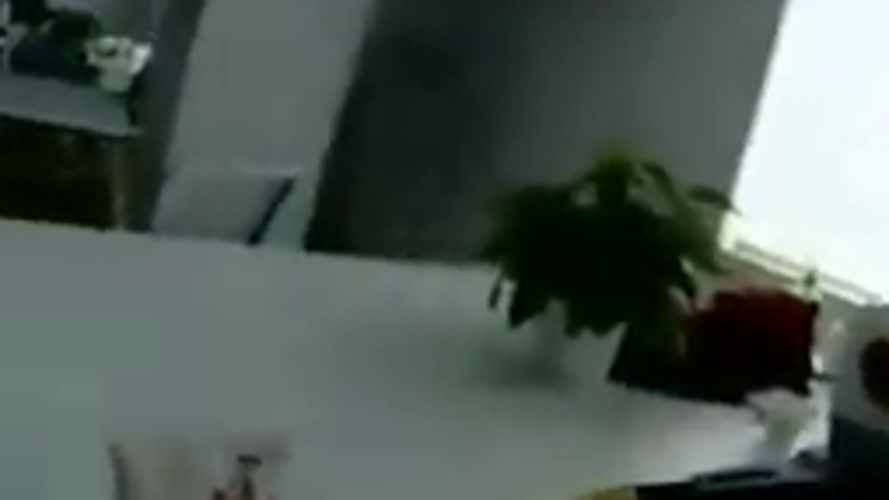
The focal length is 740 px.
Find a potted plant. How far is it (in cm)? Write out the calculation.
Pixel: (600, 256)
Endpoints: (546, 365), (643, 159)
Size in the image = √((643 - 546)² + (365 - 159)²) = 228 px
Physical size ≈ 35.0 cm
Depth = focal length × physical size / size in the image = 740 × 35.0 / 228 = 113.6 cm
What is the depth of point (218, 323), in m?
0.937
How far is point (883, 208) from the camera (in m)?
2.128
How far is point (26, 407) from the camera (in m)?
0.571
